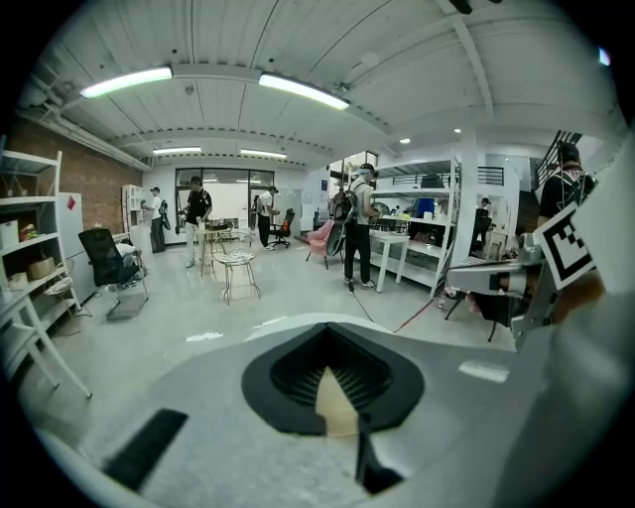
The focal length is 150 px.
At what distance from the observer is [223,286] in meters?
1.857

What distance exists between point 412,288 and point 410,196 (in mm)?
1644

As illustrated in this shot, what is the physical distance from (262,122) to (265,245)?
276.6cm

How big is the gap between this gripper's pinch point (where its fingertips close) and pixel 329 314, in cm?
43.4

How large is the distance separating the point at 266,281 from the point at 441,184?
2935 mm

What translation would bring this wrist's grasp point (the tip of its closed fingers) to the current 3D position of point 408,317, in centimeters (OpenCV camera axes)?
(92.9, 71.0, 131.4)

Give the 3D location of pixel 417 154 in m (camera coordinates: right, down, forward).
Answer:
(4.585, -4.566, 5.852)

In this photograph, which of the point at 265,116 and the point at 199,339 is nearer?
the point at 199,339

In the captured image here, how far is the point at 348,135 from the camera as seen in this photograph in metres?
2.981

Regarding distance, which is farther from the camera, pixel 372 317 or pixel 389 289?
pixel 389 289

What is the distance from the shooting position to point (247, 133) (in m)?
2.706

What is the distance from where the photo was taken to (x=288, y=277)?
2.300 meters

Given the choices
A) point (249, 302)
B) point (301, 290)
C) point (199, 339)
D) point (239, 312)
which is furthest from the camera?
point (301, 290)

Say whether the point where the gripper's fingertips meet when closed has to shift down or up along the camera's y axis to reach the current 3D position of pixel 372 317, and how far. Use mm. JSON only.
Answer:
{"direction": "down", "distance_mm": 682}

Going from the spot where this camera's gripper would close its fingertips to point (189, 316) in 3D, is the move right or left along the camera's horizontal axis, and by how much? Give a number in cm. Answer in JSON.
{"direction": "left", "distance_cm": 140.6}

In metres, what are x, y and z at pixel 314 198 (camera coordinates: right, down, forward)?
(-0.318, -1.877, 5.514)

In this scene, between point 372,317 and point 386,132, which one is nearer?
point 372,317

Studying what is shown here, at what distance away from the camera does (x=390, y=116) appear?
2086 millimetres

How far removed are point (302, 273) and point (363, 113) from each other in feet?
9.927

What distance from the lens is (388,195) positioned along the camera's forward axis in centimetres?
265.3

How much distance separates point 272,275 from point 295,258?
0.915 m

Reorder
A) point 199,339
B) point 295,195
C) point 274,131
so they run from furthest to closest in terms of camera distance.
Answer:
point 295,195 > point 274,131 > point 199,339

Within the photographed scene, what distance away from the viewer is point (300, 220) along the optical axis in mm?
5332

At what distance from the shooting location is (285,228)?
153.77 inches

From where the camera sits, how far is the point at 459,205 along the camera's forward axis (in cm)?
175.6

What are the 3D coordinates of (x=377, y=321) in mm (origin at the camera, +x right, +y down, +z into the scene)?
(558, 749, 1384)

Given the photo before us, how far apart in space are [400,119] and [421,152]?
5.298m
